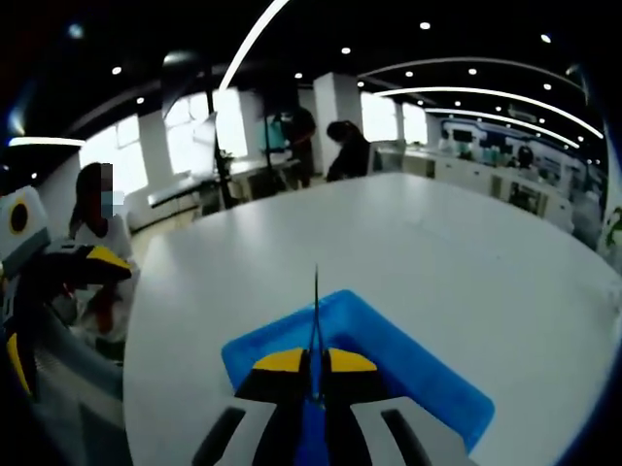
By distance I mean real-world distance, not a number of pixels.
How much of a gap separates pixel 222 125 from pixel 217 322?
398.0cm

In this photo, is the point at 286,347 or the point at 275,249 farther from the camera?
the point at 275,249

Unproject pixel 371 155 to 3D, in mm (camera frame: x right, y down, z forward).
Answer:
(466, -744, 1482)

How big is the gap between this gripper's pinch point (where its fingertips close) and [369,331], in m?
0.060

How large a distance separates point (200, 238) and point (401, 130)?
5662 millimetres

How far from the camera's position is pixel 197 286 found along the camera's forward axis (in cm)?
29.2

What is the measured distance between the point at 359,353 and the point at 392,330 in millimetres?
53

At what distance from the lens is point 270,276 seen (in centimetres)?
30.5

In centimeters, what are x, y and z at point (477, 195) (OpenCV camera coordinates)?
(69.2, -22.4, 64.3)

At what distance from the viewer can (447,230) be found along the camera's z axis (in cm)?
38.6

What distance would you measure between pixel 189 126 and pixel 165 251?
11.944ft

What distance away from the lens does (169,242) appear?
1.552ft

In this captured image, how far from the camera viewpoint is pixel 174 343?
0.629 ft

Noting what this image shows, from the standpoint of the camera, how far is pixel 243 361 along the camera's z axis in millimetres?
132

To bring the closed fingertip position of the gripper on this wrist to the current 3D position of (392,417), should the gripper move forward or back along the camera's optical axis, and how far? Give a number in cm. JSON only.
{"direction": "back", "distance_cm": 8.0}

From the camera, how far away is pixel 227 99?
9.322 feet

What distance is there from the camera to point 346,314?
185 millimetres

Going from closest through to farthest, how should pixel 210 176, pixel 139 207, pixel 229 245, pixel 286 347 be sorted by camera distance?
pixel 286 347, pixel 229 245, pixel 210 176, pixel 139 207

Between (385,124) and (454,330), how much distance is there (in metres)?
5.247

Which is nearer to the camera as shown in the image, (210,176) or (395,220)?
(395,220)

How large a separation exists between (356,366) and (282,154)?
7.420 feet

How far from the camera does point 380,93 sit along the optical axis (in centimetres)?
365.1

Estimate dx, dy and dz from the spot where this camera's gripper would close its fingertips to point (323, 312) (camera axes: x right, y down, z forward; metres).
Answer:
(0.005, -0.005, 0.052)

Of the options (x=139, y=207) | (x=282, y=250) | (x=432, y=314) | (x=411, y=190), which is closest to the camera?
(x=432, y=314)

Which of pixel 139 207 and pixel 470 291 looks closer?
pixel 470 291

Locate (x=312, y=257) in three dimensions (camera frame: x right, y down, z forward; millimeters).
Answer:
(-2, 15, 341)

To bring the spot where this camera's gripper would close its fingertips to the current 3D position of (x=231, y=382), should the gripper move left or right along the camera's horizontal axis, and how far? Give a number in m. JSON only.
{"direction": "left", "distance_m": 0.060}
